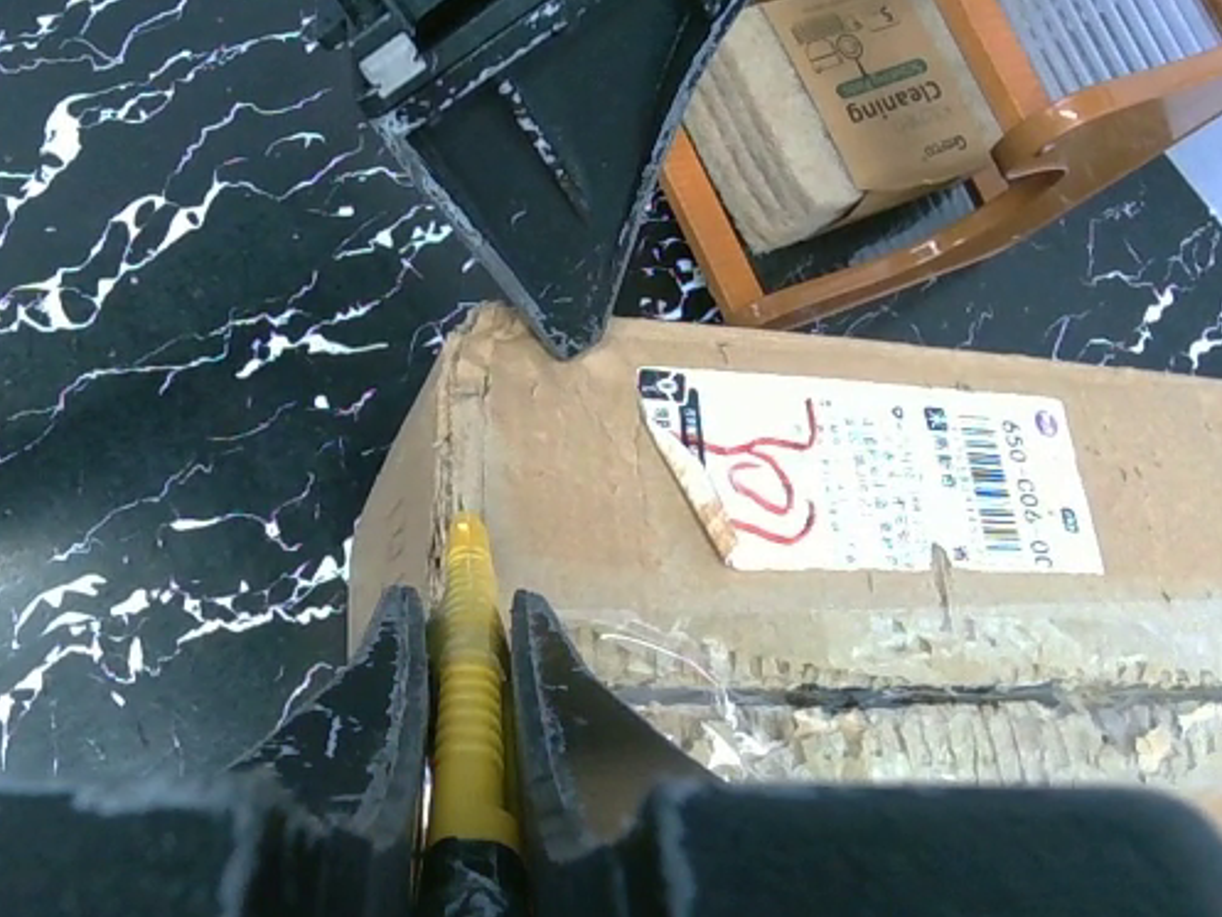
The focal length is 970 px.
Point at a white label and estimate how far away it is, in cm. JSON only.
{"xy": [810, 473], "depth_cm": 23.5}
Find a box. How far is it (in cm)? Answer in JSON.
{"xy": [1110, 662], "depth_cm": 24.4}
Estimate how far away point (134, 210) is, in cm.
40.5
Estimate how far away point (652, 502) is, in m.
0.223
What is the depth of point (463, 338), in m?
0.222
